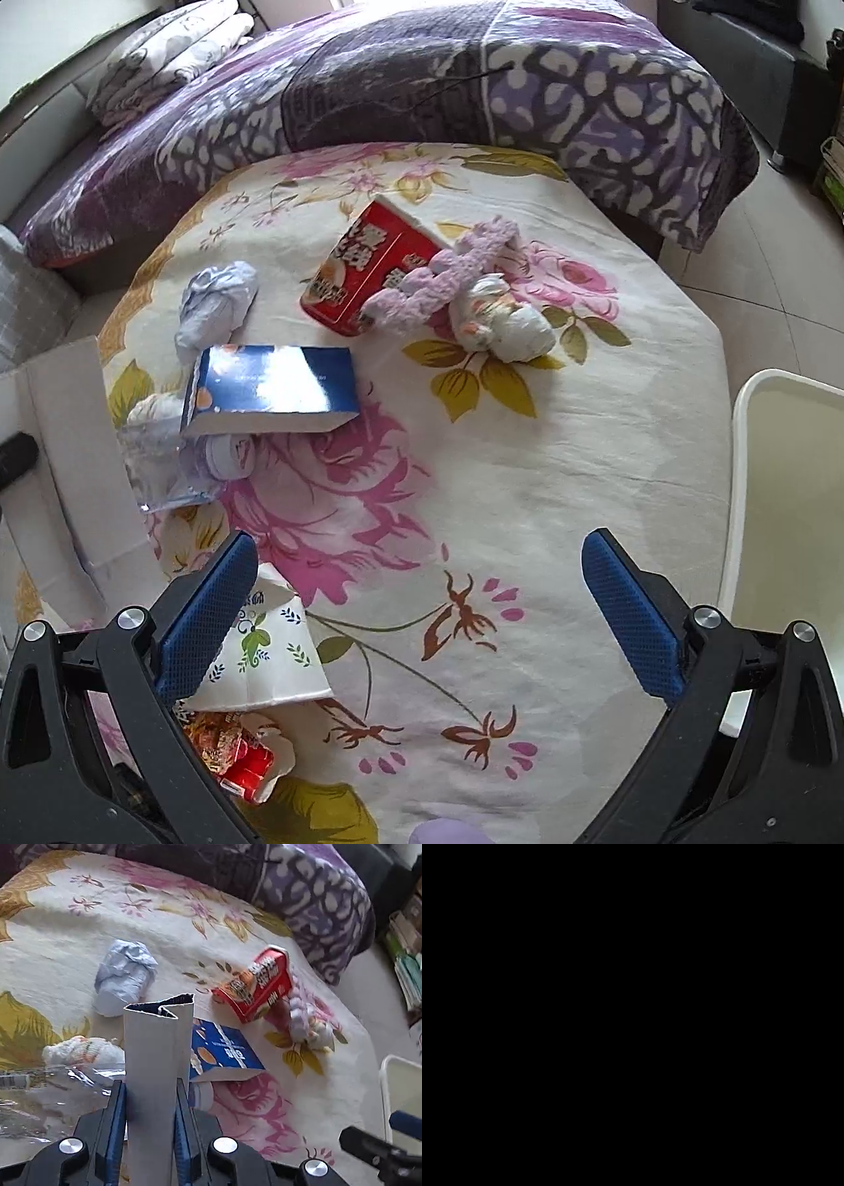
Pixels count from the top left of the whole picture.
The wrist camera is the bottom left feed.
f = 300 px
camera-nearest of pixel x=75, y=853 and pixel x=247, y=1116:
Pixel x=247, y=1116.
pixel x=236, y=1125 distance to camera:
27 cm.
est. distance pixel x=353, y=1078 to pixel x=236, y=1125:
19 cm.
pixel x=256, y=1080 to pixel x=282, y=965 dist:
12 cm.
